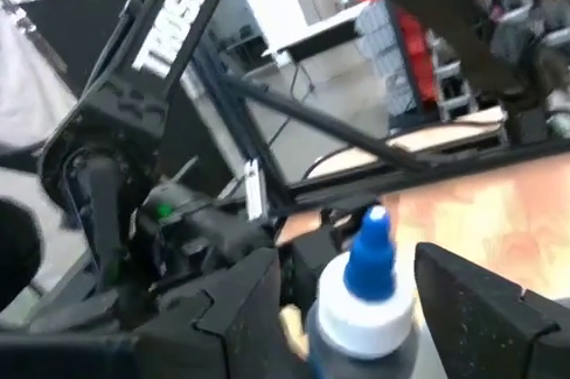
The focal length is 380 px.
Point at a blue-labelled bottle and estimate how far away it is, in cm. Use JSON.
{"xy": [361, 329], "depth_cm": 10.1}
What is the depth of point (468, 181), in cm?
48.1
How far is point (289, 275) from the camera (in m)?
0.185
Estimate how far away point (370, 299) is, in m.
0.103
